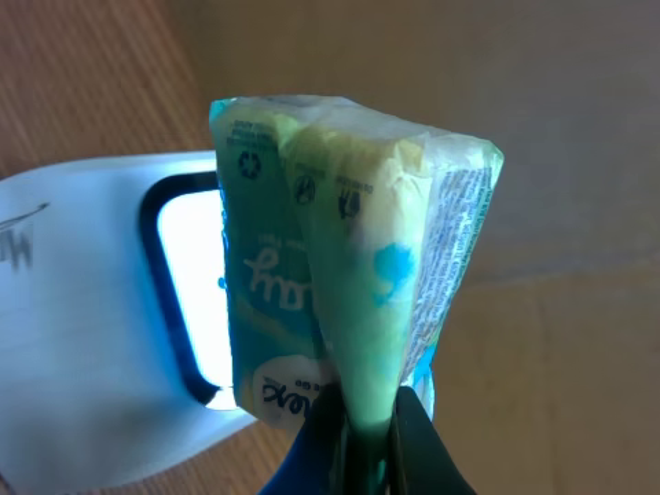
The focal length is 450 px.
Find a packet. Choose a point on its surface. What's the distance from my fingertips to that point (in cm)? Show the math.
Where the fingertips would meet: at (380, 409), depth ≈ 9.5 cm
Packet: at (355, 186), depth ≈ 7.2 cm
Forward = object depth - fingertip depth = 7.2 - 9.5 = -2.3 cm
Right of the fingertips ≈ -0.4 cm
Down from the fingertips ≈ -4.4 cm
Straight-line distance = √(forward² + right² + down²) = √((-2.3)² + (-0.4)² + (-4.4)²) = 5.0 cm
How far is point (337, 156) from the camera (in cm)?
7.4
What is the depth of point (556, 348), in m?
0.22
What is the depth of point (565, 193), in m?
0.20
